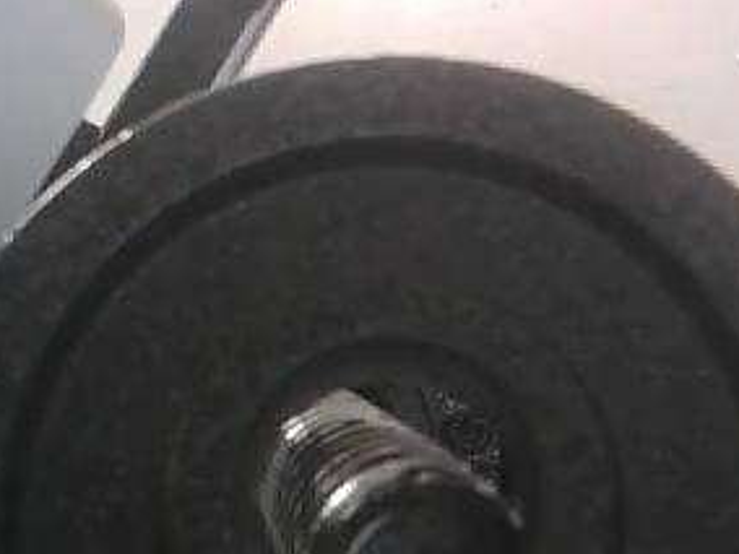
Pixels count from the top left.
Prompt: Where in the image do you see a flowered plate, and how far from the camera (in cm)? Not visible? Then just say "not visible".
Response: not visible

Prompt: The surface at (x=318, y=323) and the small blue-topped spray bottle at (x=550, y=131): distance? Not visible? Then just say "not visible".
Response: not visible

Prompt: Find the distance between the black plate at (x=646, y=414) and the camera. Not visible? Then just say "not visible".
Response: It's roughly 10.1 centimetres from the lens.

